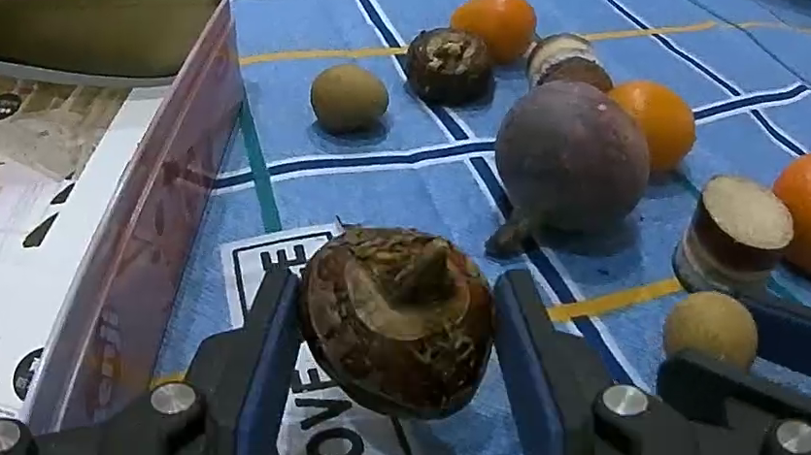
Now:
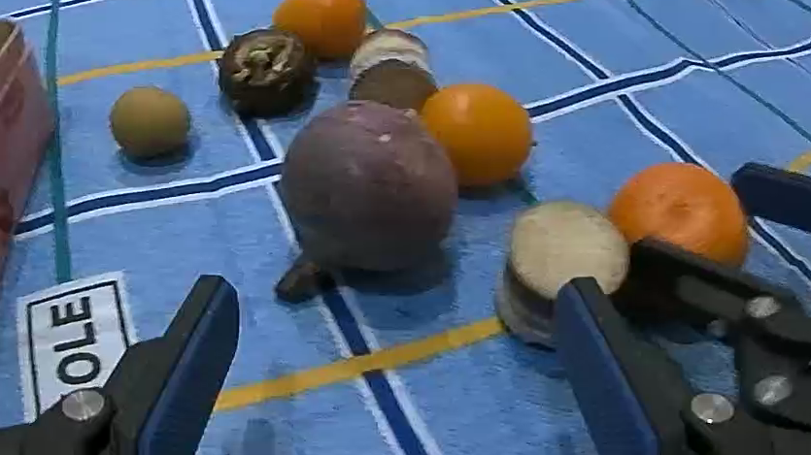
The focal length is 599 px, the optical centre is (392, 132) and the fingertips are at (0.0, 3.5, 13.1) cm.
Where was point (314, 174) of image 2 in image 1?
[544, 133]
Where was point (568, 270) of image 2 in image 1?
[754, 229]
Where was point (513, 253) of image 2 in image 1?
[708, 213]
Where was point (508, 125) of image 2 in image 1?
[678, 119]
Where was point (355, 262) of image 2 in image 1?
[562, 222]
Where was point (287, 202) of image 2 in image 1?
[501, 166]
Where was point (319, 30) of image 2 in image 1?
[495, 33]
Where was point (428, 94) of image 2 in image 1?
[607, 89]
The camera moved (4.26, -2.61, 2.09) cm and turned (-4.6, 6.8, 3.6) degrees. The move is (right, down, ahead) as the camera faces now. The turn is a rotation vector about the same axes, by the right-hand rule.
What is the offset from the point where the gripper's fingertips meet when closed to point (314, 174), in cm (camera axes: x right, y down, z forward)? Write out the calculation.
Same point in image 1: (544, 133)
Lens distortion: small
Without the rotation = (544, 133) rotated by (4.6, -6.8, -3.6) degrees = (469, 78)
Disparity in x = 469 - 314 = 155 px
Pixels from centre = 469 - 392 = 77 px
Depth = (focal length * move right - pixels from centre * move ahead) / disparity = (599 * 4.26 - 77 * 2.09) / 155 = (2551.74 - 160.93) / 155 = 2390.81 / 155 = 15.4 cm
Right of the camera = (x - centre x) * depth / focal length = (314 - 392) * 15.4 / 599 = -2.0 cm
Down from the camera = (y - centre y) * depth / focal length = (174 - 132) * 15.4 / 599 = 1.1 cm
From the fingertips = (right, down, depth) - fingertips = (-2.0, 1.1, 15.4) - (0.0, 3.5, 13.1) = (-2.0, -2.4, 2.3) cm
Would the fingertips close on that exact spot? no
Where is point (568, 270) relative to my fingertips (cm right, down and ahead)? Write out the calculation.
Same point in image 1: (754, 229)
Lens distortion: significant, but it mostly cancels in the depth
Without the rotation = (754, 229) rotated by (4.6, -6.8, -3.6) degrees = (664, 157)
Disparity in y = 157 - 270 = -113 px
Pixels from centre = 157 - 132 = 25 px
Depth = (focal length * move down - pixels from centre * move ahead) / disparity = (599 * (-2.61) - 25 * 2.09) / (-113) = (-1563.39 - 52.25) / (-113) = -1615.64 / (-113) = 14.3 cm
Right of the camera: about 4.4 cm
Down from the camera: about 3.5 cm
From the fingertips = (right, down, depth) - fingertips = (4.4, 3.5, 14.3) - (0.0, 3.5, 13.1) = (4.4, 0.0, 1.2) cm
Would the fingertips close on that exact spot? maybe
